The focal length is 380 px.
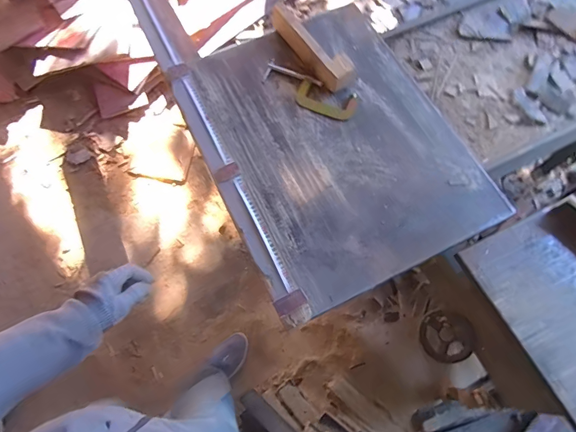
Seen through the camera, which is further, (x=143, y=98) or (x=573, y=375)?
(x=143, y=98)

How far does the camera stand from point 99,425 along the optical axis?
48.5 centimetres

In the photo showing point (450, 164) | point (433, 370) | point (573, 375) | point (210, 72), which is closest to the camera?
point (573, 375)

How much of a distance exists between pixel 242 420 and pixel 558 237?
3.558 ft

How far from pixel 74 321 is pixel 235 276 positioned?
100.9 cm

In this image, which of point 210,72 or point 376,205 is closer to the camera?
point 376,205

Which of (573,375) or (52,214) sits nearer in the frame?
(573,375)

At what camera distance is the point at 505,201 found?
857 millimetres

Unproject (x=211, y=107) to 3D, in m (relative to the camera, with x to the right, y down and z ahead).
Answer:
(-0.187, -0.264, 0.935)

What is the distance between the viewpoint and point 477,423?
125.6 centimetres

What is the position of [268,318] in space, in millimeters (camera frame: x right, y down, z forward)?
(-73, 385, 1433)

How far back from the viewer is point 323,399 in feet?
4.32

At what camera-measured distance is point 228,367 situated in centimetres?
136.4

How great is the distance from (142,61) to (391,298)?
1443 mm

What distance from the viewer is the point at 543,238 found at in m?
0.84

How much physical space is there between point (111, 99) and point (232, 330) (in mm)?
1142

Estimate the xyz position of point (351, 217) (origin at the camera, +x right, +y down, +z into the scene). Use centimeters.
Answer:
(13.6, 0.4, 83.3)

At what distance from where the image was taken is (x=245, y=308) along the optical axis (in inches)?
57.64

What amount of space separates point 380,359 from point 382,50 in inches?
36.77

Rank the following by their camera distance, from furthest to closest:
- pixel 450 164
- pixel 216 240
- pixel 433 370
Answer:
1. pixel 216 240
2. pixel 433 370
3. pixel 450 164

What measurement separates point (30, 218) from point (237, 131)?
1.14 metres

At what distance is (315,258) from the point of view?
0.80 metres

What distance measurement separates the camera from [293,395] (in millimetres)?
1320
